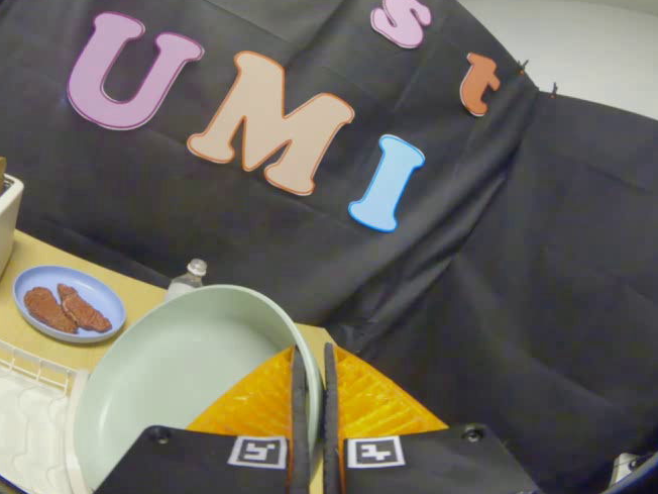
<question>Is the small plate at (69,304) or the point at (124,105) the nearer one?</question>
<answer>small plate at (69,304)</answer>
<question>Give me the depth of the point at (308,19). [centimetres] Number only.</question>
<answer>68.4</answer>
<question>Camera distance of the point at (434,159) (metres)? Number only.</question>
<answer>1.030</answer>
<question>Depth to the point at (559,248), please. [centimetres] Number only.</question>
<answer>96.0</answer>
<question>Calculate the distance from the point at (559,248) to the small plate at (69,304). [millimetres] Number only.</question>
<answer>1365</answer>
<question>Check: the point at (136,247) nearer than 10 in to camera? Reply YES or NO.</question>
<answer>NO</answer>
